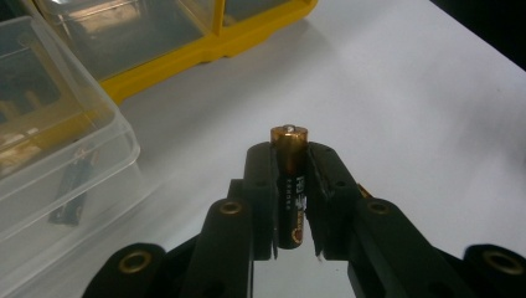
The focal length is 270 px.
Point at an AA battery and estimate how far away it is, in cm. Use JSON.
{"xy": [289, 142], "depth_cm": 8.7}
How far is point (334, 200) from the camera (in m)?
0.07
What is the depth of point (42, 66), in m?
0.14
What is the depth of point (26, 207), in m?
0.09
